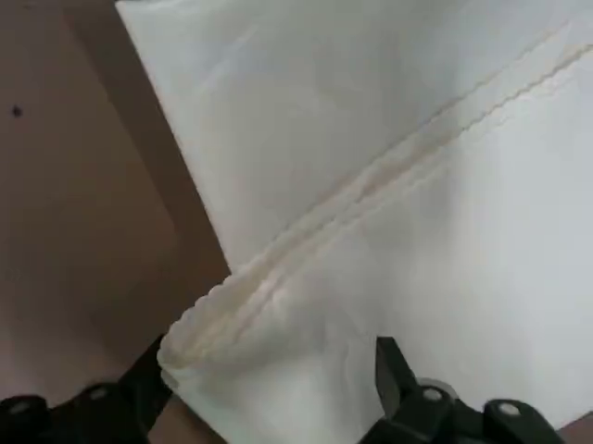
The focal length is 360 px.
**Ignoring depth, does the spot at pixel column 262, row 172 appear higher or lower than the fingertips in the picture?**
The spot at pixel column 262, row 172 is higher in the picture.

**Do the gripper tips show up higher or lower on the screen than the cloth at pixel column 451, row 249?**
The gripper tips are lower in the picture.

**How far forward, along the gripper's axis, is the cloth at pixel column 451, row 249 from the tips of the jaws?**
That'd be 32 mm.

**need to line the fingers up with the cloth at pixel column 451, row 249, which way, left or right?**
For the cloth at pixel column 451, row 249, it's right.

